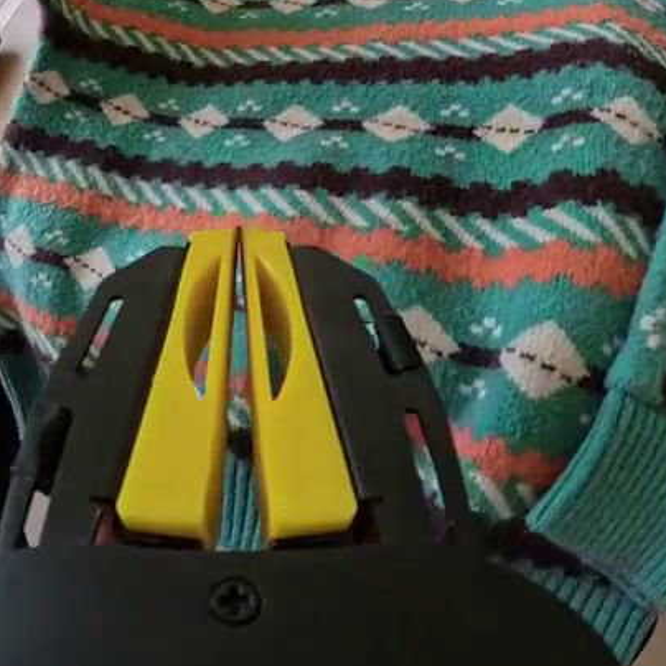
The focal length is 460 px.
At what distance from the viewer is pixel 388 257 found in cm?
27.0

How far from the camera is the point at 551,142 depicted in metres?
0.255

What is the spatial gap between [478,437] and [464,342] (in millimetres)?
51

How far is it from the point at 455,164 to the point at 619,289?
0.124 meters

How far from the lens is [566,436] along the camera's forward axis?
0.225 m

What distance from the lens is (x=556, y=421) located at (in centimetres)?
22.6

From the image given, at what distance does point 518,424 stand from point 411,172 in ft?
0.530

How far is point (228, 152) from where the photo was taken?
30.9 centimetres

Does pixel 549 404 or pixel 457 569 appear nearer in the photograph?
pixel 457 569

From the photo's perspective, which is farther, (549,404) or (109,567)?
(549,404)

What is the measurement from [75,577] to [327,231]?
25.4cm

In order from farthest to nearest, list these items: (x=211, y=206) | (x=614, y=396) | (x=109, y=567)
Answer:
1. (x=211, y=206)
2. (x=614, y=396)
3. (x=109, y=567)

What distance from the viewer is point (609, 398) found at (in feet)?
0.707

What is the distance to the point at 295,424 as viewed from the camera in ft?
0.253

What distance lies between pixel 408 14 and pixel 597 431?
0.331 meters

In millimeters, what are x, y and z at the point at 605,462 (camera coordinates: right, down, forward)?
(136, 67, 211)

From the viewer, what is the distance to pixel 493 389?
0.781 feet

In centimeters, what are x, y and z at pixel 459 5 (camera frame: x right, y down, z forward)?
(11.8, -25.8, 31.4)

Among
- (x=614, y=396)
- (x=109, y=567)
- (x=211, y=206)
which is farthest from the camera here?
(x=211, y=206)

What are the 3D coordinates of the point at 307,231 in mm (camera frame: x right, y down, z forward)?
(-15, -63, 283)

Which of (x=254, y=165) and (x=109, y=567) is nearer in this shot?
(x=109, y=567)

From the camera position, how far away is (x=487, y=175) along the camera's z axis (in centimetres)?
26.9

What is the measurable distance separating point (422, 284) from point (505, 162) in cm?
9.3
